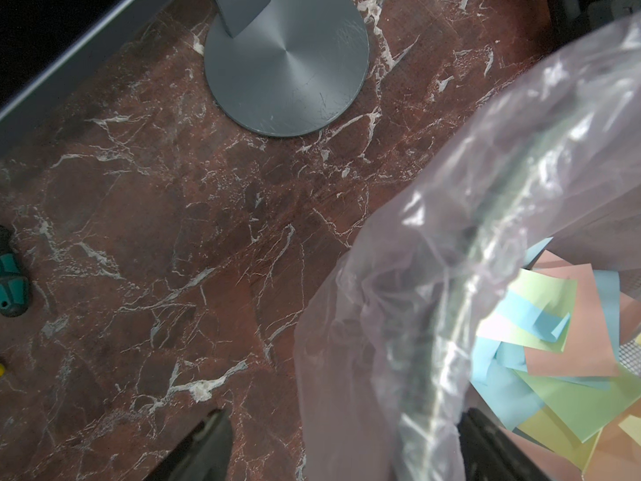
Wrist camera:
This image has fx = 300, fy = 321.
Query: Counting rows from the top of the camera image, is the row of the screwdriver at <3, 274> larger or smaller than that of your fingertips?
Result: smaller
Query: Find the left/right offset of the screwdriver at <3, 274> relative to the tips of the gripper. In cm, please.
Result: left: 36.3 cm
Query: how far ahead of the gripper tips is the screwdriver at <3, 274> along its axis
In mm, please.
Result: 208 mm
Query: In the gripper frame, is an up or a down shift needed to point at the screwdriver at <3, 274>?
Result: down
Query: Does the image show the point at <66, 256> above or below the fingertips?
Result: above
